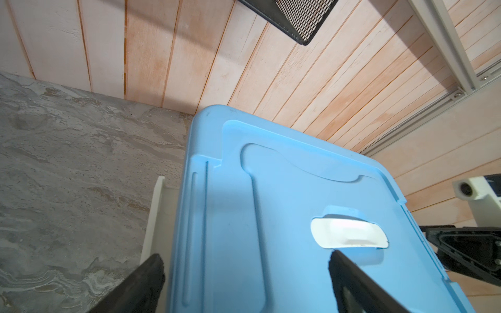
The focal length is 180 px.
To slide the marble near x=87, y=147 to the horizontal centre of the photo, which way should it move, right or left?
Right.

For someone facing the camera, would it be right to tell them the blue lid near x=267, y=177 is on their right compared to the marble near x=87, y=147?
No.

